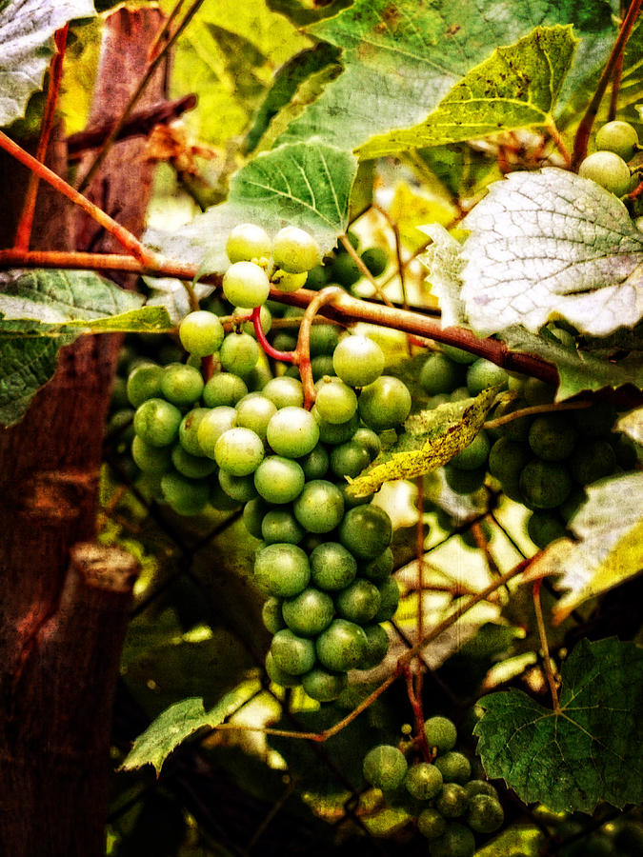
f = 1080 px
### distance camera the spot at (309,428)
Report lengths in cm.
31.4 cm.

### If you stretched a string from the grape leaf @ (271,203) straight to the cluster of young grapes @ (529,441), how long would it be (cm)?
The distance is about 11.7 cm.

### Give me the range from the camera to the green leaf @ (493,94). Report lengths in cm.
Roughly 32.2 cm.

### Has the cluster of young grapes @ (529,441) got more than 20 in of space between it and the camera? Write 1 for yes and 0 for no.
0

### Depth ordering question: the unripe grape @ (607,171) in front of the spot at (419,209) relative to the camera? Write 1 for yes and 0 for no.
1

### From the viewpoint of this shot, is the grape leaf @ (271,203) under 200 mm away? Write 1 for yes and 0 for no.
0

